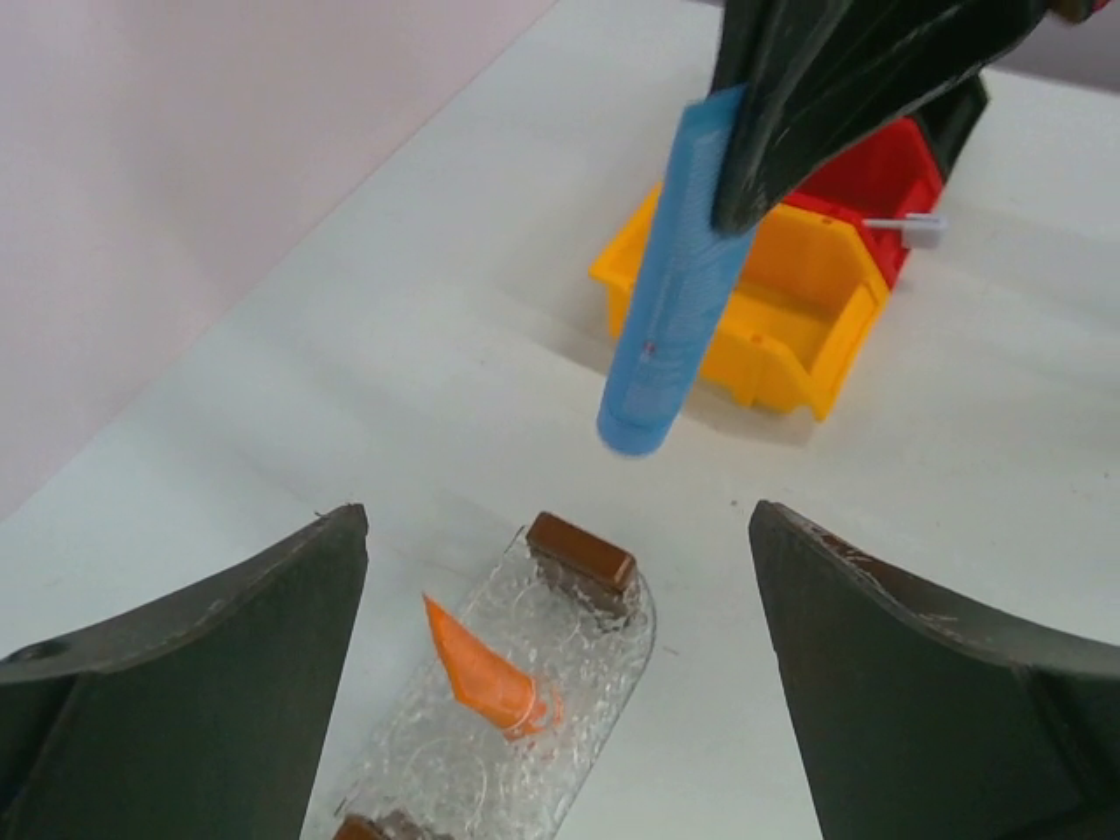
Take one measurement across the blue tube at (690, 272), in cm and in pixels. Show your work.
Real size ≈ 2.8 cm
Opposite edges: (642, 259), (733, 285)
Size in the image = √((733 - 642)² + (285 - 259)²) = 95 px
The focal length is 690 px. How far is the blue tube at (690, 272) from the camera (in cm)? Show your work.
Distance from the camera = focal length · real size / size in the image = 690 · 2.8 / 95 = 20.3 cm
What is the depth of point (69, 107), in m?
0.423
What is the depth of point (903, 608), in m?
0.092
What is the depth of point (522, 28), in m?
0.757
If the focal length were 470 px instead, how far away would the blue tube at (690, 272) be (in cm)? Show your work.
Distance from the camera = focal length · real size / size in the image = 470 · 2.8 / 95 = 13.9 cm
